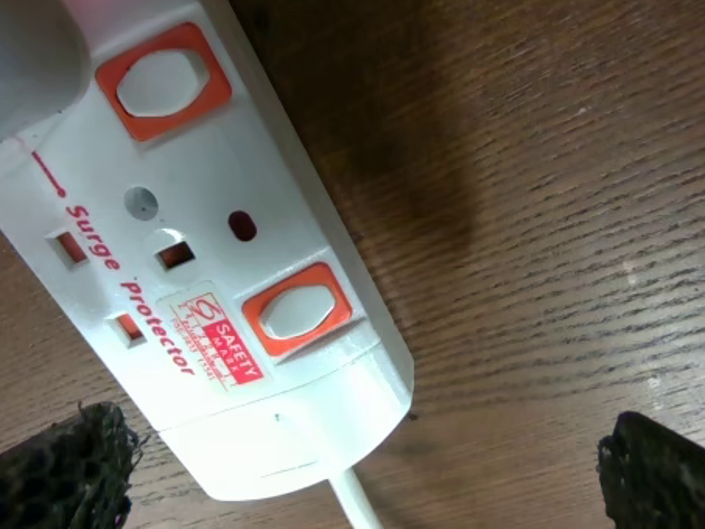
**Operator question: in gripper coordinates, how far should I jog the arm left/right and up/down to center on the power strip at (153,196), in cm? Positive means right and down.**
(-4.5, -3.7)

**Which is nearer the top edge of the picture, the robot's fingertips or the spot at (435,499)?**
the robot's fingertips

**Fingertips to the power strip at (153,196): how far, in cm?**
6.5

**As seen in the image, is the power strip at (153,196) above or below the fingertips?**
above

